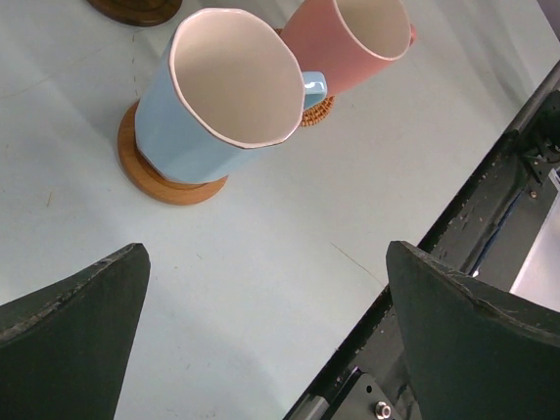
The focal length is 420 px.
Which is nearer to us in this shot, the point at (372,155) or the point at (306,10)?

the point at (306,10)

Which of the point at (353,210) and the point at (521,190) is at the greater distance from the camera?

the point at (521,190)

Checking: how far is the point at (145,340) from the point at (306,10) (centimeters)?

26.3 cm

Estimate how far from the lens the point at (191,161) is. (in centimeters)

24.8 cm

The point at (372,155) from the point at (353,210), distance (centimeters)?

6.9 cm

